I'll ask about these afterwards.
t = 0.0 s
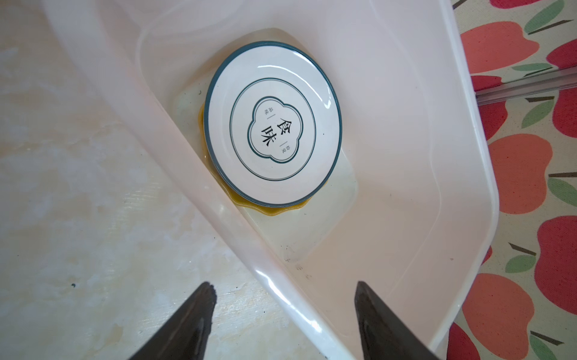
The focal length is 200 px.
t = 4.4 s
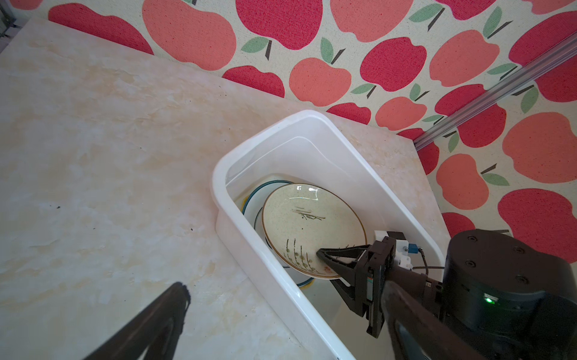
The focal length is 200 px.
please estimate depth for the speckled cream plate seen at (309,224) About 35 centimetres.
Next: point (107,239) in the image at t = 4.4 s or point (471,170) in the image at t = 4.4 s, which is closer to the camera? Point (107,239) in the image at t = 4.4 s.
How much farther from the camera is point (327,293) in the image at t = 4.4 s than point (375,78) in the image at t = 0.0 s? 18 centimetres.
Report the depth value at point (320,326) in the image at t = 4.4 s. About 20 centimetres.
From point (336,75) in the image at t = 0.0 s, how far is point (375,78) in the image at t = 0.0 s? About 5 centimetres.
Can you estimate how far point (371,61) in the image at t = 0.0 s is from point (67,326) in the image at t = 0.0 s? About 40 centimetres.
